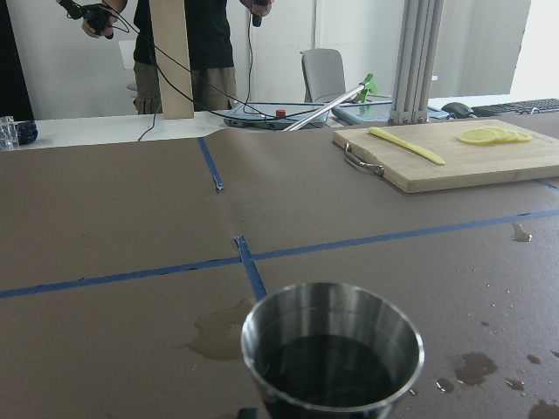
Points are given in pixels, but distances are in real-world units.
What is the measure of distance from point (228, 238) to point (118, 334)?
14.3cm

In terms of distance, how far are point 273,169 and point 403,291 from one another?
289mm

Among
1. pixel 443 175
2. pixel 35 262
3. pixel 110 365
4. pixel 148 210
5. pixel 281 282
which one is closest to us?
pixel 110 365

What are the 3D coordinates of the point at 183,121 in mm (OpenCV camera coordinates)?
(-291, -272, 1233)

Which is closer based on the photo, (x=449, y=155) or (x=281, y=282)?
(x=281, y=282)

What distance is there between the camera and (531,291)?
1.049ft

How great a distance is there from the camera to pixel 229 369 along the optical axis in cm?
25.1

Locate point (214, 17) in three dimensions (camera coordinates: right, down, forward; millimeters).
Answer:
(-244, -725, 1518)

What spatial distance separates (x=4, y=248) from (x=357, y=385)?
366 mm

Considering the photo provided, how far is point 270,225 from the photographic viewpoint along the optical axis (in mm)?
417

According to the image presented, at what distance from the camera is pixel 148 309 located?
0.30 metres

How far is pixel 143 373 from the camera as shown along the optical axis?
24.9cm

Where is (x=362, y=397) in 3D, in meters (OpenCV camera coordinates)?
(0.031, 0.068, 0.148)

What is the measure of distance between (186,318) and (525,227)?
0.35 m

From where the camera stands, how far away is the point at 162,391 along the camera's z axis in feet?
0.78

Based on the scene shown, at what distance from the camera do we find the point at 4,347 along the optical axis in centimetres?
26.7

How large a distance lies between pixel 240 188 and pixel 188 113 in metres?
0.84

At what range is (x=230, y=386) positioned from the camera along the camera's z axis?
24.0 cm

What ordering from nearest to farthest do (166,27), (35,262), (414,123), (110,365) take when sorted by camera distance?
(110,365) → (35,262) → (414,123) → (166,27)

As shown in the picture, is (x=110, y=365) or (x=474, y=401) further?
(x=110, y=365)

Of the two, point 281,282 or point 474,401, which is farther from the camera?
point 281,282

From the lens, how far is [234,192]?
0.49m

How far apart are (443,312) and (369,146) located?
13.52 inches
